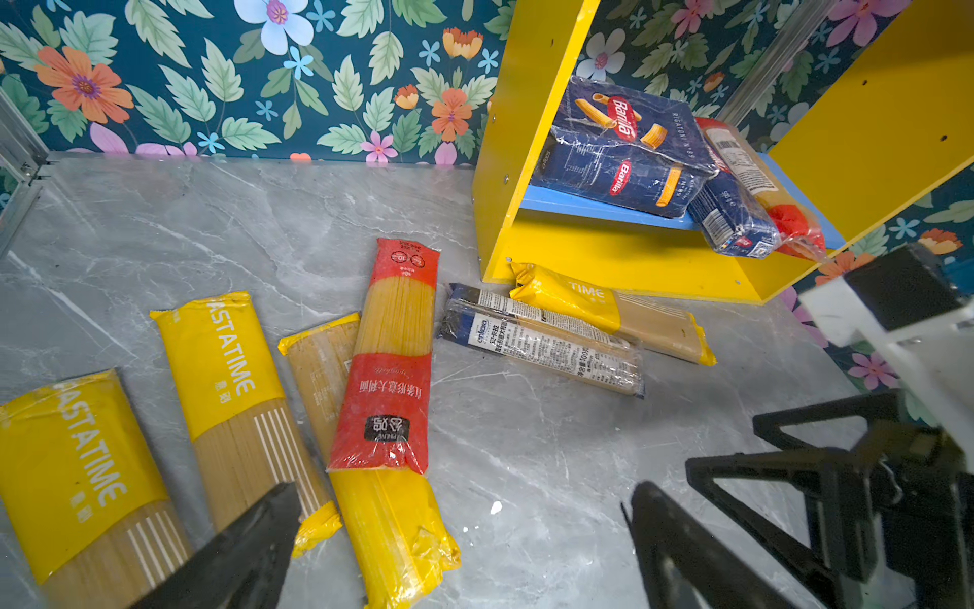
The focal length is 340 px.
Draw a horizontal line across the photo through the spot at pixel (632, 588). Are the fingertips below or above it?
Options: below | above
above
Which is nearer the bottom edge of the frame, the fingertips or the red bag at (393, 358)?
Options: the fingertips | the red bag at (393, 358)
the fingertips
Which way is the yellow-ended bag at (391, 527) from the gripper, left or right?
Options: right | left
left
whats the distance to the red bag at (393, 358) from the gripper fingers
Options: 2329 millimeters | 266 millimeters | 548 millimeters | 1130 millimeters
266 millimeters
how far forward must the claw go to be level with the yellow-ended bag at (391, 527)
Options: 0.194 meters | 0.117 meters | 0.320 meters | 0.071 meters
0.117 meters
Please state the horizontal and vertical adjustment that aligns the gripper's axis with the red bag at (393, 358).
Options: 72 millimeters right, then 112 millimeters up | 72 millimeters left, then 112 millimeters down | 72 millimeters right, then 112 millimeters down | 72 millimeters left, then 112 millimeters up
72 millimeters left, then 112 millimeters down
